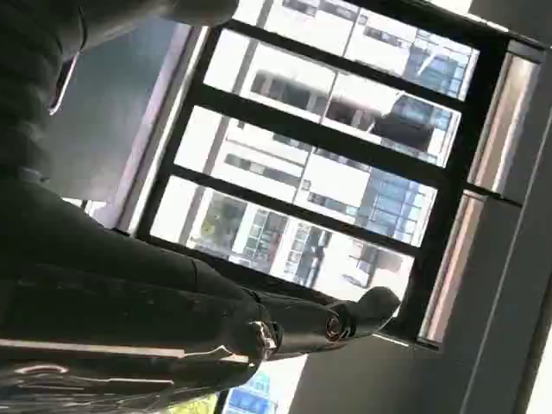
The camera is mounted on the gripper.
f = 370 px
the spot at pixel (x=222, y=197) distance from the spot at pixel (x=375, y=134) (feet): 4.2
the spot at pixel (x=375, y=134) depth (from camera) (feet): 9.0
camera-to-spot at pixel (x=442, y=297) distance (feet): 8.5
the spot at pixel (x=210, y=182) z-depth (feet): 9.7
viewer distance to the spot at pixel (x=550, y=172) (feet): 7.7
